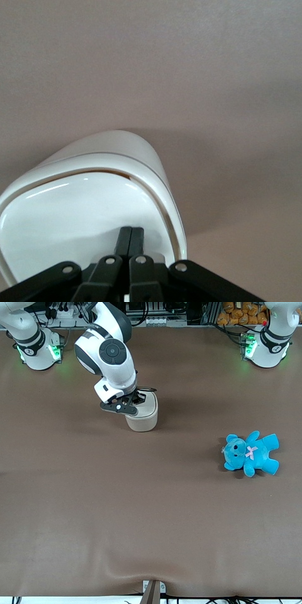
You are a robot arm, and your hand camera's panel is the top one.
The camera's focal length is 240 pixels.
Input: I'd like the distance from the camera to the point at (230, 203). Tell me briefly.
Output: 30.0 centimeters or so.
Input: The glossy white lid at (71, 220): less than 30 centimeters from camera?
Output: yes
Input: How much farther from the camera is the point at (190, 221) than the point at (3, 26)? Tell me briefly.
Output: Something like 6.5 centimeters.
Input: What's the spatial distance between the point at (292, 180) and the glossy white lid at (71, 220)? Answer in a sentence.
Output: They're about 26.7 centimeters apart.
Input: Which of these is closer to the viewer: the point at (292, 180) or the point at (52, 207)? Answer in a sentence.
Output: The point at (52, 207) sits closer.
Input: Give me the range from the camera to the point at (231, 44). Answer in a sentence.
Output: I'd say 25.2 centimeters.
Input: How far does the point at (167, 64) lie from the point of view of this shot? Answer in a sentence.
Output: The camera is 25.5 centimeters from the point at (167, 64).
